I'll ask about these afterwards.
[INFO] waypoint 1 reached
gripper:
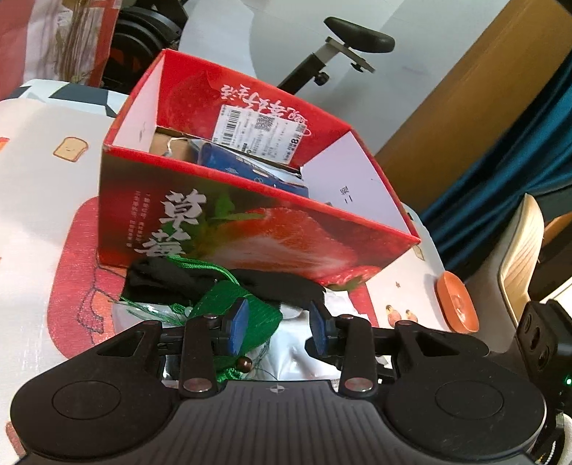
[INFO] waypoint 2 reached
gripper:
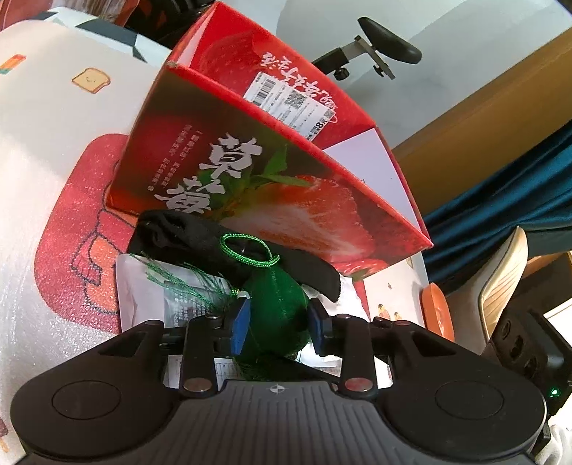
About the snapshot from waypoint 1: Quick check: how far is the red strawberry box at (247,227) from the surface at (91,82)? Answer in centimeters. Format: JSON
{"result_cm": 73.0}
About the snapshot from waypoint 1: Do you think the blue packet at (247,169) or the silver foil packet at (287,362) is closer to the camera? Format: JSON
{"result": "silver foil packet"}
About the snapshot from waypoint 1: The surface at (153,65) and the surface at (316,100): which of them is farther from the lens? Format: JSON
{"result": "surface at (316,100)"}
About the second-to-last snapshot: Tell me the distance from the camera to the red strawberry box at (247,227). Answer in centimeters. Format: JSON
{"result_cm": 20.3}
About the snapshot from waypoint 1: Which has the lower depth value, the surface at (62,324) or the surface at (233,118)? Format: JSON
{"result": "surface at (62,324)"}
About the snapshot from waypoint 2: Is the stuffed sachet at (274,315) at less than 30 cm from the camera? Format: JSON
{"result": true}
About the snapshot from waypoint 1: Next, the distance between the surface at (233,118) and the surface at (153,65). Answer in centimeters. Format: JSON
{"result_cm": 15.1}
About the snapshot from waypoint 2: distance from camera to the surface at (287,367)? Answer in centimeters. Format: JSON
{"result_cm": 14.3}
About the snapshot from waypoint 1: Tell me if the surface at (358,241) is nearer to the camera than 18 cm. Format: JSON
{"result": false}
